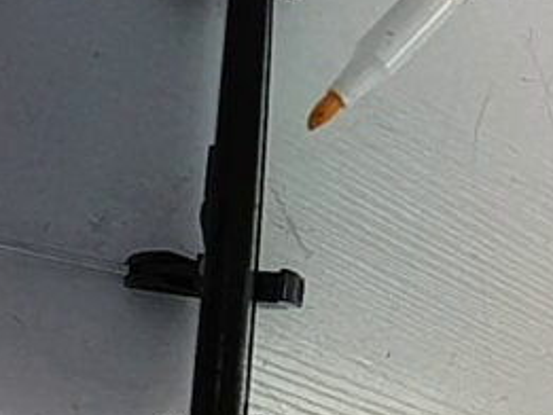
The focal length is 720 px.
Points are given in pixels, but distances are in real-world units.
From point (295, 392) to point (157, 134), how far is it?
128 mm

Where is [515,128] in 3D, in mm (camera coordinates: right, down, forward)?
(135, -41, 391)

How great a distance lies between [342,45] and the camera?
0.362 m

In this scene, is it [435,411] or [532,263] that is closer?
[435,411]

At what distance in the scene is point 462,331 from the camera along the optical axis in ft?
1.130

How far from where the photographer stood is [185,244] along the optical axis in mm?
306

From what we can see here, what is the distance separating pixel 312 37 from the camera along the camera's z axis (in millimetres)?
356

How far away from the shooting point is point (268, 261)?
1.045 ft

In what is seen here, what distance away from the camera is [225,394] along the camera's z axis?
0.082 m

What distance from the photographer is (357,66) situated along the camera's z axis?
4.56 inches

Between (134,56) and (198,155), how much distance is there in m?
0.055

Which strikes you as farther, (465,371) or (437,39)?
(437,39)

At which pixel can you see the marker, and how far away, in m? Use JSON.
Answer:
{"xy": [418, 15], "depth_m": 0.116}

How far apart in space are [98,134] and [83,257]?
54 mm

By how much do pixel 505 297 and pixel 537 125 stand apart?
0.343 feet

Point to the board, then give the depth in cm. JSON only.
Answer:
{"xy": [248, 5], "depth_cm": 9.3}

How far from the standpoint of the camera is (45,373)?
0.272 meters

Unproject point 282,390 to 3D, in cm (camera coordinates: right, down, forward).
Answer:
(0.3, 7.9, 30.6)

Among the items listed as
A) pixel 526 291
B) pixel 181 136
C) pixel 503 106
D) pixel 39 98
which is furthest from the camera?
pixel 503 106
